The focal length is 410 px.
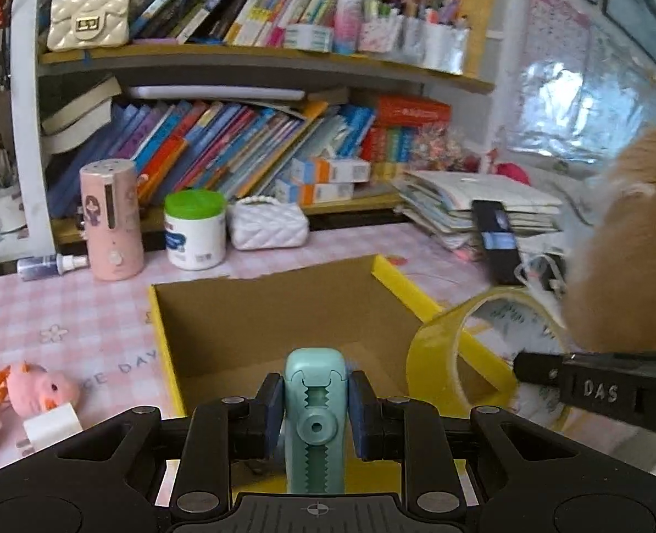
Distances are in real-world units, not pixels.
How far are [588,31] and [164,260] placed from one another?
1841 mm

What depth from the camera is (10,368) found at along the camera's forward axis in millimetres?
304

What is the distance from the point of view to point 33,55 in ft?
1.304

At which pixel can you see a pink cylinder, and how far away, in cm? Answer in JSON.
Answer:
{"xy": [109, 219], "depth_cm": 49.0}

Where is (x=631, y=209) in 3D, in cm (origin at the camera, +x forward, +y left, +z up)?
(46.9, -43.5, 8.6)

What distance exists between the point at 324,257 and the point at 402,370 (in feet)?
0.979

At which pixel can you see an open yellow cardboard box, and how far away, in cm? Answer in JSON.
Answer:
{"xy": [164, 343], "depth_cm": 27.2}

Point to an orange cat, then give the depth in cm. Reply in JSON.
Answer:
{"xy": [636, 244], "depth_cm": 44.4}

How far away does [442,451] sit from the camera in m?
0.074

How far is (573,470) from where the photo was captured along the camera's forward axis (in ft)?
0.200

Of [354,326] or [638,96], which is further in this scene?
[638,96]

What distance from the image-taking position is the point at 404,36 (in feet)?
2.194

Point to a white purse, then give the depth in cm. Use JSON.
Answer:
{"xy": [268, 228], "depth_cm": 64.4}

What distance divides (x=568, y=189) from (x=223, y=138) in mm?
1207

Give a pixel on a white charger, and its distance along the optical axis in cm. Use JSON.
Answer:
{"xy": [49, 426], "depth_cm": 26.4}

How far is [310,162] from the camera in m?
0.753

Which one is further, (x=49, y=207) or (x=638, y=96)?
(x=638, y=96)

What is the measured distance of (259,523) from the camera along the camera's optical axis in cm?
5.3

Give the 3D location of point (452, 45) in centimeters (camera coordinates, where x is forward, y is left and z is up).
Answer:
(71.8, -25.2, 44.7)

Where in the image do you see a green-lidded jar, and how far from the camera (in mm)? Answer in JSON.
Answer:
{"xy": [196, 228], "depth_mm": 555}

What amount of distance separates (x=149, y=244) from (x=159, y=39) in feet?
1.119

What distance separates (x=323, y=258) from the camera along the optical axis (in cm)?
67.3

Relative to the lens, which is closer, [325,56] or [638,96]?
[325,56]
